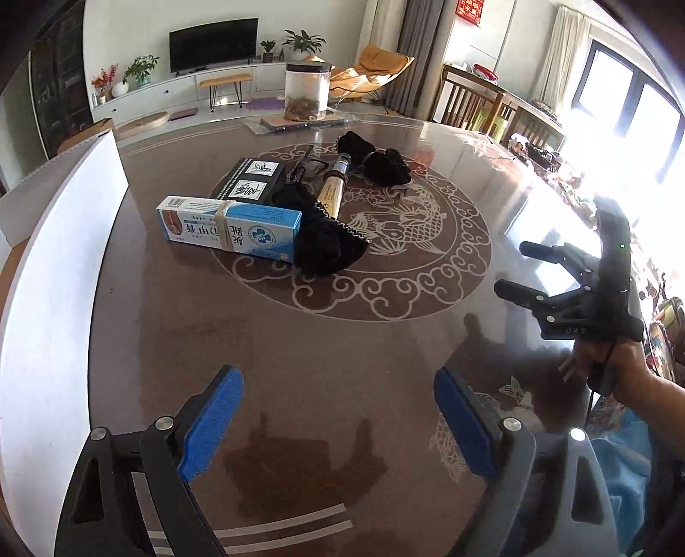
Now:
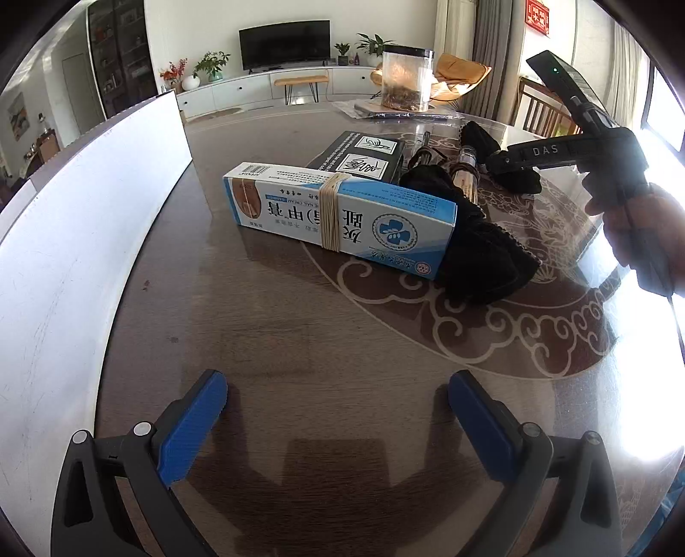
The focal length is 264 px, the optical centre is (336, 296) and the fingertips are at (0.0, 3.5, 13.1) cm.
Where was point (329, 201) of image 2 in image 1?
[221, 222]
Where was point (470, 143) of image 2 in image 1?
[346, 151]
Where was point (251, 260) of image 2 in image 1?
[178, 264]
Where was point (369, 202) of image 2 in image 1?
[243, 220]
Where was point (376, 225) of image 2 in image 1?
[250, 233]
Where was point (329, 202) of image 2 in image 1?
[221, 222]
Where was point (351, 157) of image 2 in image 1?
[241, 183]
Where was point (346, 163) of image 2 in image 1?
[236, 189]
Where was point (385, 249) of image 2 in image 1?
[259, 247]
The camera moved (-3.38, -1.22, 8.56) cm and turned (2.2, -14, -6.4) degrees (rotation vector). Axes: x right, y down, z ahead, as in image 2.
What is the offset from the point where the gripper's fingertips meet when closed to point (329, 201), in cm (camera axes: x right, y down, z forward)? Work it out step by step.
In image 1: (221, 222)
Lens distortion: too large to triangulate
Estimated depth ~ 13.2 cm
Right of the camera ~ -0.4 cm
Down from the camera ~ -5.0 cm
Offset = (right, down, depth) - fingertips = (-0.4, -5.0, 13.2) - (0.0, 3.5, 13.1) = (-0.4, -8.5, 0.1) cm
If I closed now, would that point be between the fingertips? no
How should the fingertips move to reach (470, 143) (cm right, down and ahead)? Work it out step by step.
In image 1: (346, 151)
Lens distortion: too large to triangulate
Estimated depth ~ 22.1 cm
Right of the camera ~ 14.5 cm
Down from the camera ~ -16.5 cm
Offset = (right, down, depth) - fingertips = (14.5, -16.5, 22.1) - (0.0, 3.5, 13.1) = (14.5, -20.0, 9.0) cm
If I closed now, would that point be between the fingertips? no
